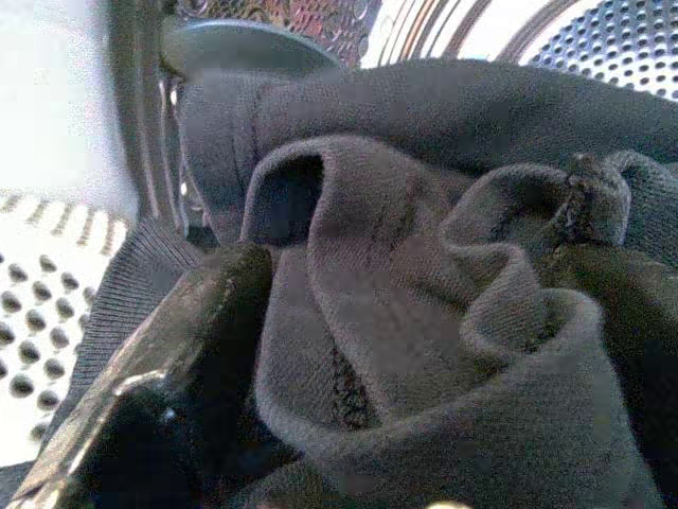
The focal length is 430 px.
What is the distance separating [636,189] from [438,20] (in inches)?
17.10

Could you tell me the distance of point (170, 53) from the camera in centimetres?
26.1

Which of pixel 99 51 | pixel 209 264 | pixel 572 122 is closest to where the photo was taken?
pixel 209 264

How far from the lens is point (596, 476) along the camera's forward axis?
0.182ft

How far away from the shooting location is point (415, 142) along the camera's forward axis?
9.8cm

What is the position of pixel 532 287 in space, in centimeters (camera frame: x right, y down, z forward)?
(3.1, 0.7, 7.0)

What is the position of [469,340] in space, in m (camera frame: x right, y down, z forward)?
(0.019, 0.014, 0.064)

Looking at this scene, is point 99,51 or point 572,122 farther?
point 99,51

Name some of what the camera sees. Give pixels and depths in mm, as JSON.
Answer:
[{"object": "perforated drum wall", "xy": [626, 42], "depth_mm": 429}, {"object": "dark garment", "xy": [425, 286], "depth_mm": 81}]

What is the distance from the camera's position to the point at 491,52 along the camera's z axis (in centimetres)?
46.6

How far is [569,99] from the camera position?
9.7cm

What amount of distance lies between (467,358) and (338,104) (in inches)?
2.39

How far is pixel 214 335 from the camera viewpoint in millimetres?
64

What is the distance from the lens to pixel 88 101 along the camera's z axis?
0.207 metres

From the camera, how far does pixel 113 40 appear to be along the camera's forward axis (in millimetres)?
217

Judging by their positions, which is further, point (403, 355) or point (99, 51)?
point (99, 51)

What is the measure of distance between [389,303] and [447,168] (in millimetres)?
40

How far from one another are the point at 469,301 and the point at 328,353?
0.086ft
